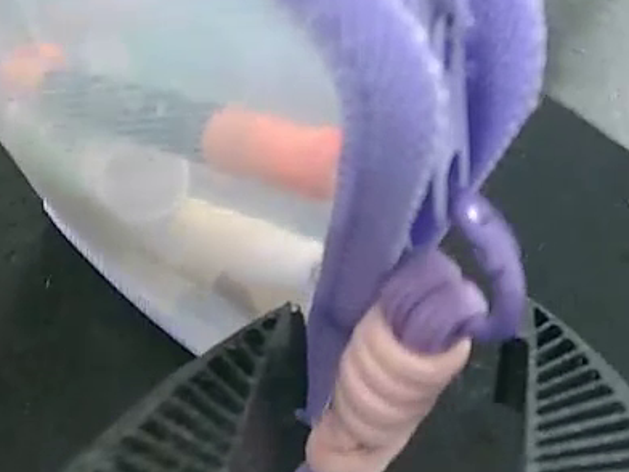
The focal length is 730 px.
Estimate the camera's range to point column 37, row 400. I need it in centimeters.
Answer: Around 22.9 centimeters.
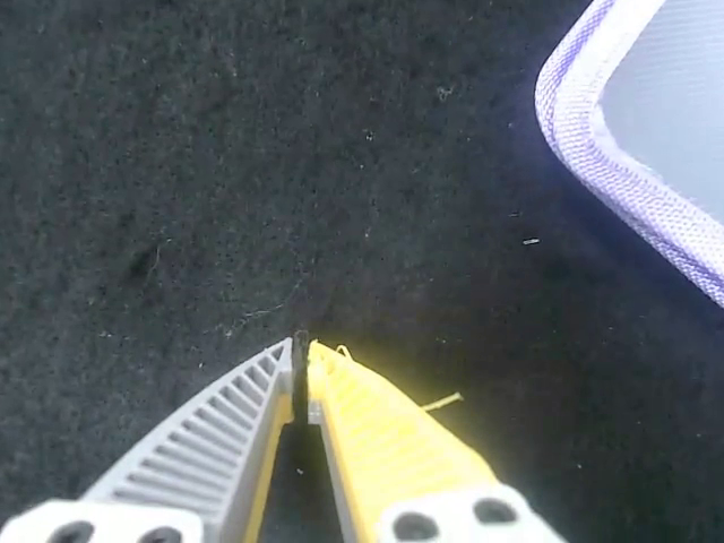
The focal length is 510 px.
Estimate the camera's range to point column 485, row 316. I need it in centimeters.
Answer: Around 14.2 centimeters.
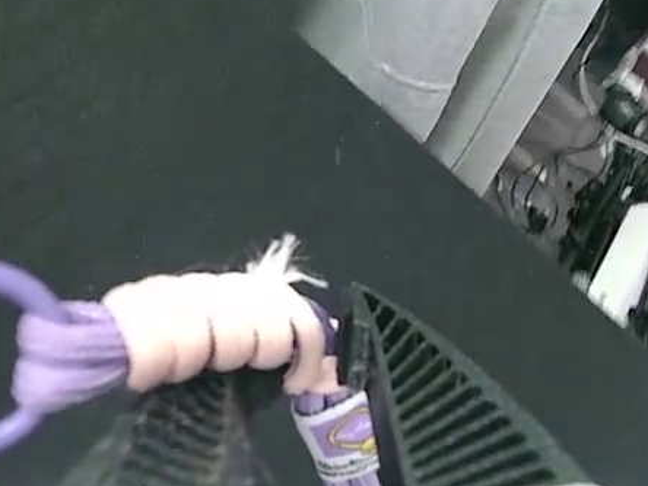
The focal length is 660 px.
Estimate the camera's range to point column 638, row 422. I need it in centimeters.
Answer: Around 29.9 centimeters.
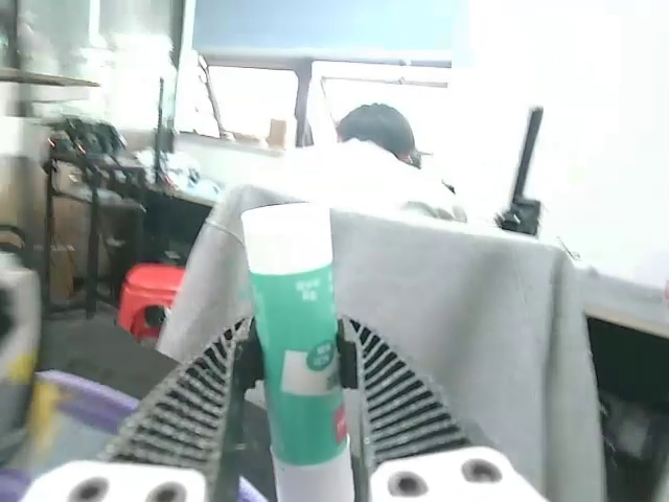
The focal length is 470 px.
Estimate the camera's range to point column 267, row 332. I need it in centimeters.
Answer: Around 12.4 centimeters.
